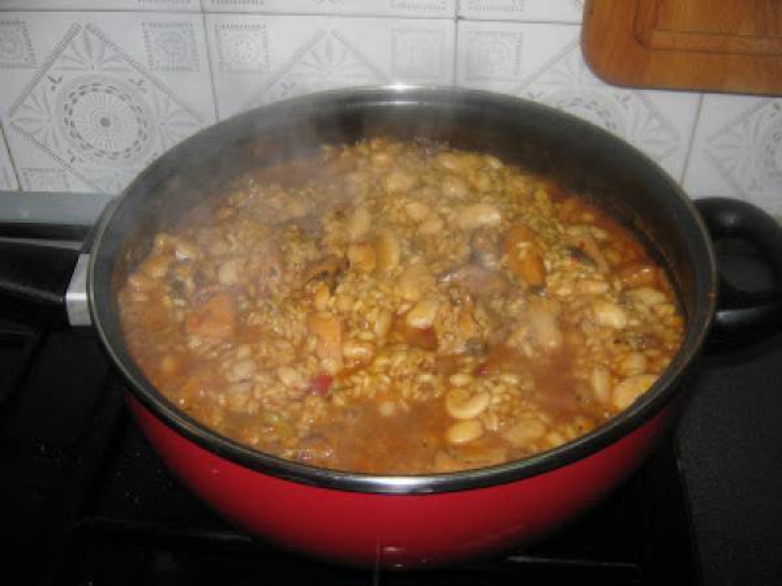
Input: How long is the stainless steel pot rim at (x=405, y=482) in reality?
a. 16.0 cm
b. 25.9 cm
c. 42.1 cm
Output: b
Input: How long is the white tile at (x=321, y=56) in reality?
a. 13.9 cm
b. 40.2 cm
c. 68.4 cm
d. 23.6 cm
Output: a
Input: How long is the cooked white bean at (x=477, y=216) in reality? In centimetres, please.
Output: 2.4 cm.
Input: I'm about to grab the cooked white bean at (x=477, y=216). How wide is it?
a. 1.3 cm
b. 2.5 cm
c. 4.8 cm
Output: a
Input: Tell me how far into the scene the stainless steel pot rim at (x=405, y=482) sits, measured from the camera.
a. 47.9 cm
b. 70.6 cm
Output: a
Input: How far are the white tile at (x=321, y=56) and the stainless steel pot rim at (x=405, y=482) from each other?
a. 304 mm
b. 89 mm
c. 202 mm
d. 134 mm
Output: a
